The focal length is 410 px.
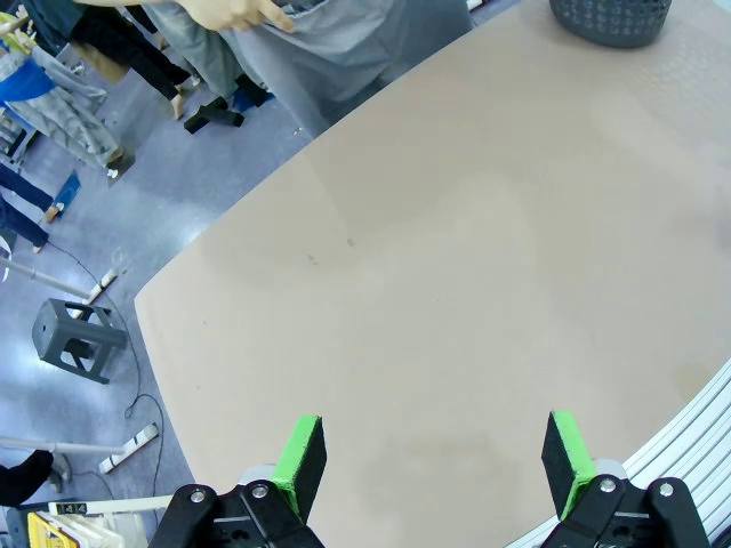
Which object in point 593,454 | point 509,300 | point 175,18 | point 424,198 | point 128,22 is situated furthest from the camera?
point 128,22

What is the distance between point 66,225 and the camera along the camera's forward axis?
2.483 metres

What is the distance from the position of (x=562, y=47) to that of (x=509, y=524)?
639 millimetres

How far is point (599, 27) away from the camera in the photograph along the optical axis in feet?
1.444

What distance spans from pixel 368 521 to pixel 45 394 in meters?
2.770

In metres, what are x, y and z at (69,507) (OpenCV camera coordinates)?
(-1.077, 0.834, 1.059)

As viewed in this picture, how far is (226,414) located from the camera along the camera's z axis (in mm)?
523

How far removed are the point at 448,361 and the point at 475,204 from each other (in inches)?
7.47

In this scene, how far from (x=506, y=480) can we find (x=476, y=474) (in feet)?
0.108

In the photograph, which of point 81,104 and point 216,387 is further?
point 81,104

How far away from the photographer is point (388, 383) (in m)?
0.459

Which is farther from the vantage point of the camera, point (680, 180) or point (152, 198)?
point (152, 198)

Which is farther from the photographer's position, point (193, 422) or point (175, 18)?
point (175, 18)

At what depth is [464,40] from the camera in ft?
1.858

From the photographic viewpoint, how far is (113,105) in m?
2.769

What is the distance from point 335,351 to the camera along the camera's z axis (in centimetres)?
49.4

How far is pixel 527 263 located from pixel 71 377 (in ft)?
8.523

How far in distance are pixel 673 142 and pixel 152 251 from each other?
2203 millimetres

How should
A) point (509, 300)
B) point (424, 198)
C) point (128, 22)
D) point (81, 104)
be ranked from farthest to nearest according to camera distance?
point (81, 104) → point (128, 22) → point (424, 198) → point (509, 300)

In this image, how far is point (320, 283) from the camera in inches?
20.79

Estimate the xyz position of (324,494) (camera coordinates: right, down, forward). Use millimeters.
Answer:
(-47, 257, 445)

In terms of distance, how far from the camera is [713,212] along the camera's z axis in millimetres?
367

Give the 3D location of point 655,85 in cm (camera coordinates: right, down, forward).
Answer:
(41.1, -27.5, 43.4)
